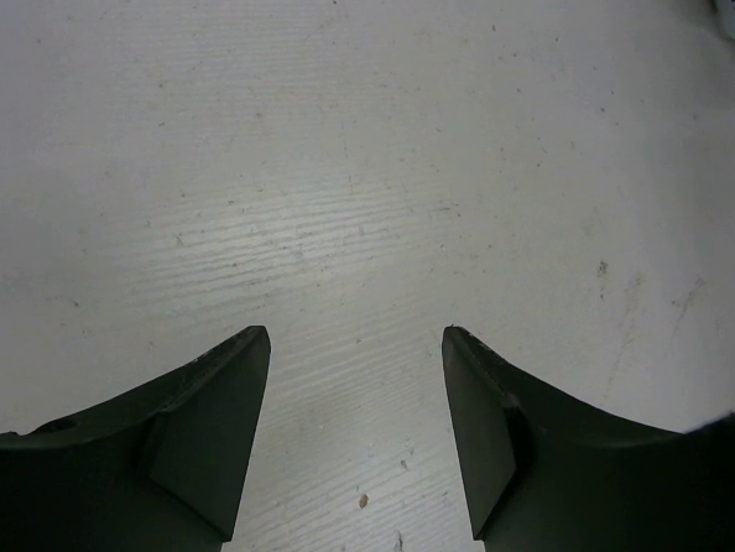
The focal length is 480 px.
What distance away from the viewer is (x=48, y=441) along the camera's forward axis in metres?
0.063

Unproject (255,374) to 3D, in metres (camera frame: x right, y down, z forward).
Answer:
(-0.032, 0.028, 0.138)

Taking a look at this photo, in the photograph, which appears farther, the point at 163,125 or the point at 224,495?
the point at 163,125

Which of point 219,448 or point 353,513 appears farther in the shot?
point 353,513

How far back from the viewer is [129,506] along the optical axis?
0.067m

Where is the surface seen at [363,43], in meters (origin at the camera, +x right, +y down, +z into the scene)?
(-0.002, -0.119, 0.248)

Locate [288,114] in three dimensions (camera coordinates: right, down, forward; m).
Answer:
(-0.036, -0.075, 0.224)

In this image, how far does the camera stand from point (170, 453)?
0.080 m

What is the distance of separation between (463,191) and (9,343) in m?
0.211

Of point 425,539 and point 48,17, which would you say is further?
point 425,539

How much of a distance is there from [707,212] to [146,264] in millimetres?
381

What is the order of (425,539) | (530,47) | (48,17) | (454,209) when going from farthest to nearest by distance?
(530,47) → (454,209) → (425,539) → (48,17)

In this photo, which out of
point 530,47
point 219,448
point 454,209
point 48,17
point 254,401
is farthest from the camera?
point 530,47

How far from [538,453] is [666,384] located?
0.297m

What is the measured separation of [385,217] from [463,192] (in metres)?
0.051

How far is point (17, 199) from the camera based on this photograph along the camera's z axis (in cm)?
17.3

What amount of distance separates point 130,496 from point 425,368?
177mm

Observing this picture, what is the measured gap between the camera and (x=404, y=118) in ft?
0.824

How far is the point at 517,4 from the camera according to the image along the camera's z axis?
302 mm

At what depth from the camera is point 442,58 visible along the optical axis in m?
0.268

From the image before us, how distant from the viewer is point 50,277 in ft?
0.570

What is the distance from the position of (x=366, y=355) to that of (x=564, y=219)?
0.507ft

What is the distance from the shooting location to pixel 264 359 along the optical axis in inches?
5.90
